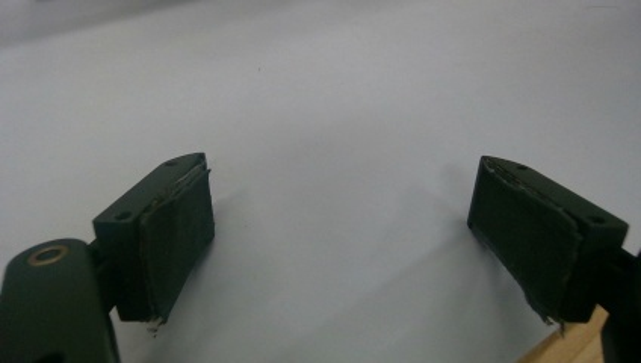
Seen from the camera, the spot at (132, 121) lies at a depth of 12.6 centimeters.
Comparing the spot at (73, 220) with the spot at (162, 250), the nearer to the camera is the spot at (162, 250).
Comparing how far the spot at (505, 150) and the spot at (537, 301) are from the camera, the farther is the spot at (505, 150).
